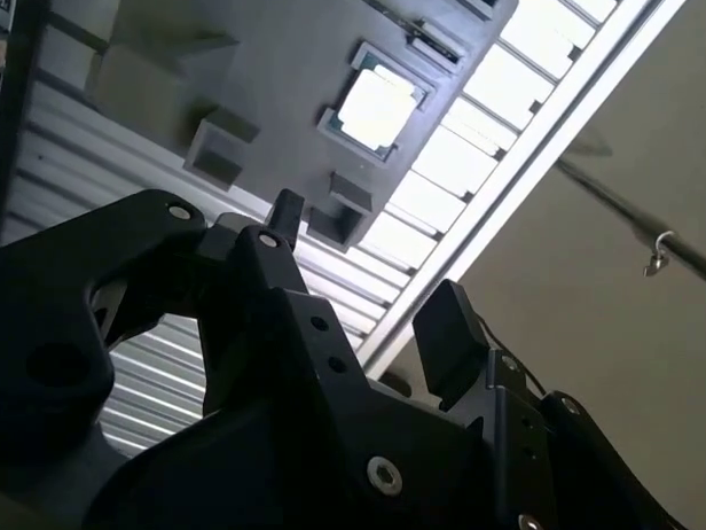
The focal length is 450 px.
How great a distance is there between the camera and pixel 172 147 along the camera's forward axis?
0.334 m

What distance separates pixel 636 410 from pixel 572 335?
0.865ft

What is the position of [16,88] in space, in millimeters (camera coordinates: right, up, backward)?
(-226, 118, -303)

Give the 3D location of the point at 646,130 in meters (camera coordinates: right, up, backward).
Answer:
(0.382, 0.175, -0.581)

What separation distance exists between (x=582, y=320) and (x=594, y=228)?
17.0cm

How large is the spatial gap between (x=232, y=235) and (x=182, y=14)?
24.5cm

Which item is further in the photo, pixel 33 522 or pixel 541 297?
pixel 541 297

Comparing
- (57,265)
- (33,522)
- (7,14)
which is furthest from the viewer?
(7,14)

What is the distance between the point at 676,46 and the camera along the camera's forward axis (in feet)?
1.737

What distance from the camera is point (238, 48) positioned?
0.298 m

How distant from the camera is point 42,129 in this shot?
0.330 m

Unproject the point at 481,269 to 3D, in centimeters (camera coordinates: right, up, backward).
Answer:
(19.4, -0.6, -68.1)

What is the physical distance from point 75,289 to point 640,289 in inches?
31.72

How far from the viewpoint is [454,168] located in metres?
0.344

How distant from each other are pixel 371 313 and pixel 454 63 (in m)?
0.219

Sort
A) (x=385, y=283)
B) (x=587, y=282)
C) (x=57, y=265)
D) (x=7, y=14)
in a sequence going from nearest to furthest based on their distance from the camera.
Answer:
(x=57, y=265), (x=7, y=14), (x=385, y=283), (x=587, y=282)

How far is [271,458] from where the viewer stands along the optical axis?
6.6 cm

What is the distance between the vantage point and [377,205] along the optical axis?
35.3cm

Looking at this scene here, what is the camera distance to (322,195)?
1.145 feet

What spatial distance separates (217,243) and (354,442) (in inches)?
2.44

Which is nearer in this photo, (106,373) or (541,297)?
(106,373)

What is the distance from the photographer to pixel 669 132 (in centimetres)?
58.1

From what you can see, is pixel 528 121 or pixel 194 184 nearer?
pixel 528 121
